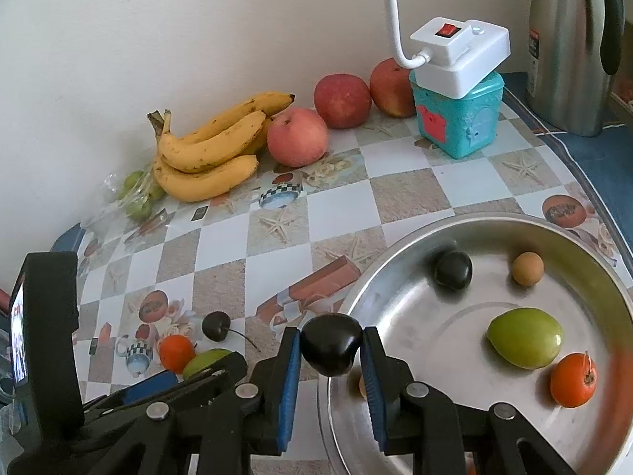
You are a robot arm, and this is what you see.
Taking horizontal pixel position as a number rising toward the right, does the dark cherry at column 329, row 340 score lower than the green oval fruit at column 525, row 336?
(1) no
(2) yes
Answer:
2
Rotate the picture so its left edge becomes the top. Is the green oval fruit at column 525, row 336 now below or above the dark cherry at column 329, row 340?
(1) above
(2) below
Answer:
2
